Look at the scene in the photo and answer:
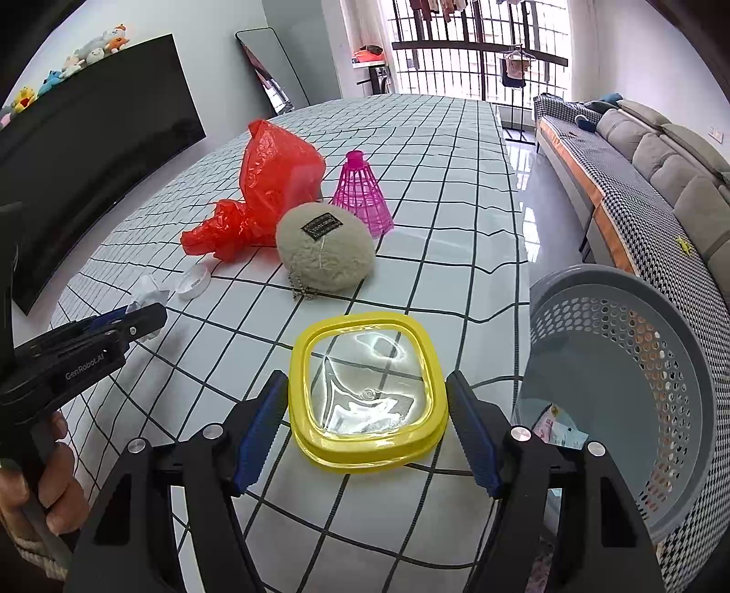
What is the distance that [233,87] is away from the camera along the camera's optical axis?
1.355 m

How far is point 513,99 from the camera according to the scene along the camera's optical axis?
2.402 meters

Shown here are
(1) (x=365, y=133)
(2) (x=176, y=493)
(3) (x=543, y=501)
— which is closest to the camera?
(3) (x=543, y=501)

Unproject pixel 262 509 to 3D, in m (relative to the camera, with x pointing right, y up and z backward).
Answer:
(-0.055, -0.105, -0.113)

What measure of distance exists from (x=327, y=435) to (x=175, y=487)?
0.423ft

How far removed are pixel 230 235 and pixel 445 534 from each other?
0.268 metres

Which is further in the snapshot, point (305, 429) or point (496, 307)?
point (496, 307)

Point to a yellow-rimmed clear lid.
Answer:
(367, 390)

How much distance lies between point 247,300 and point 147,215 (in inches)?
19.76

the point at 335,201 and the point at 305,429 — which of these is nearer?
the point at 305,429

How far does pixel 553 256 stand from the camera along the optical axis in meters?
1.220

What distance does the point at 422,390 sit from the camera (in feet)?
0.354

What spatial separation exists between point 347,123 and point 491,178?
1.411 ft

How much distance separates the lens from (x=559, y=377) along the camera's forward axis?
321 millimetres

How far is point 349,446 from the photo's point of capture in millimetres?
91

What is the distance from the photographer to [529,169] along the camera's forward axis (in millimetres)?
1873

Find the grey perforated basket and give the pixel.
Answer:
(639, 365)

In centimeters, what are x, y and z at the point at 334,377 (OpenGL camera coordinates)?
(-1.3, -2.7, -11.2)

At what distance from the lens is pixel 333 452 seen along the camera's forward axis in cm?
9.0
